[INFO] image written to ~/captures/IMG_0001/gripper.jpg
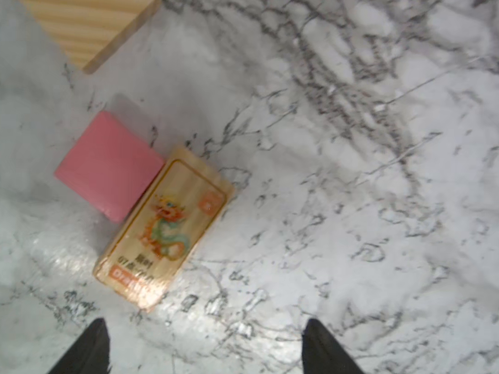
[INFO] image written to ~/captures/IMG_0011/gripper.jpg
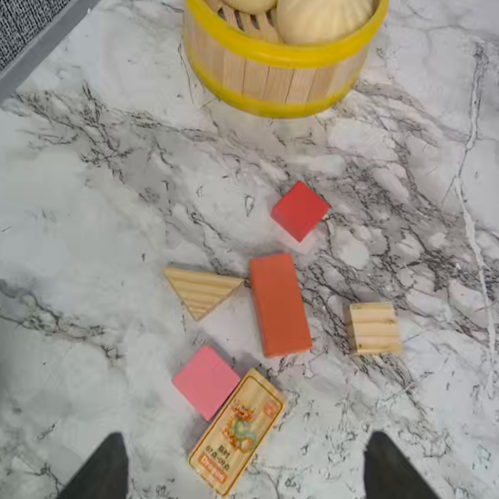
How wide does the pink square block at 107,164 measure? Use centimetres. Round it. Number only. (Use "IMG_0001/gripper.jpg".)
3
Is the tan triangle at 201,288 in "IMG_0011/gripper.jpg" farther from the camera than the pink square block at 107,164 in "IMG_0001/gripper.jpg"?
yes
